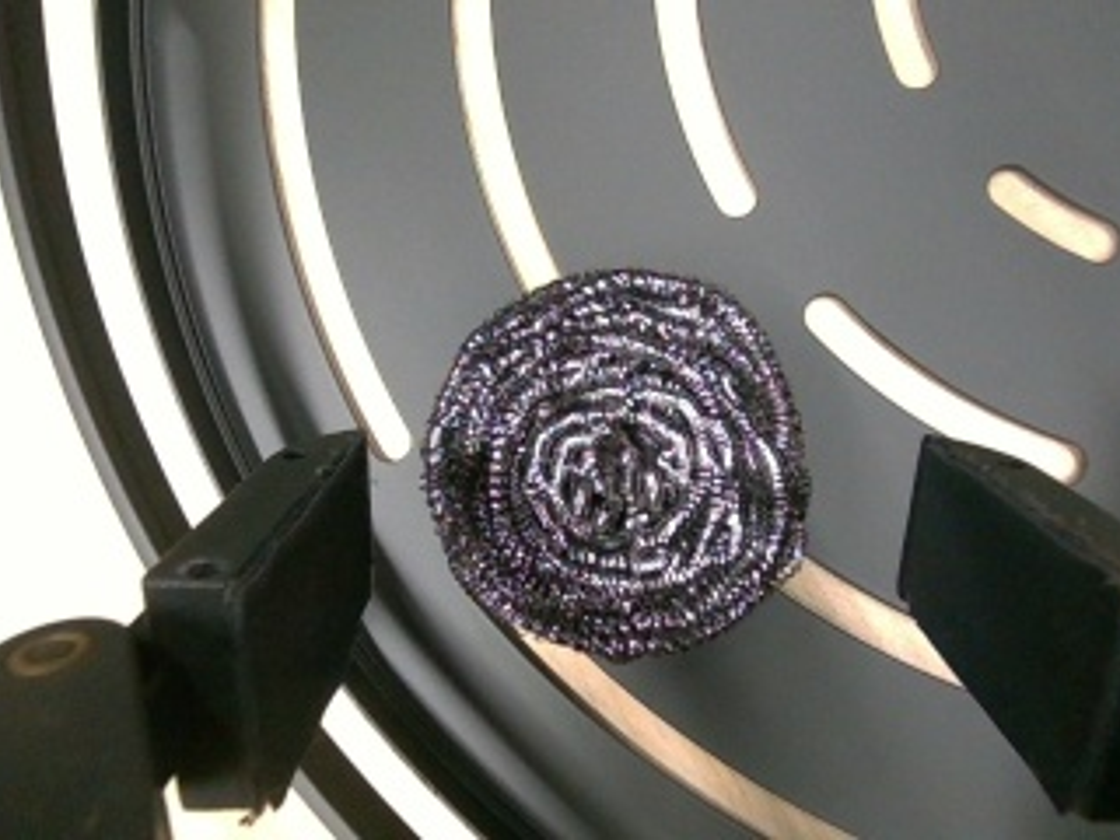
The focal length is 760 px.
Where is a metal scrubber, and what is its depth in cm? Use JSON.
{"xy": [617, 484], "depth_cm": 10.8}
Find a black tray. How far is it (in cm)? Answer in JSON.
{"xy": [1044, 211], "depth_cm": 14.0}
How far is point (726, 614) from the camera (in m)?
0.109
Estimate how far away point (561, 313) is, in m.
0.113
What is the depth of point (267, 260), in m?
0.153
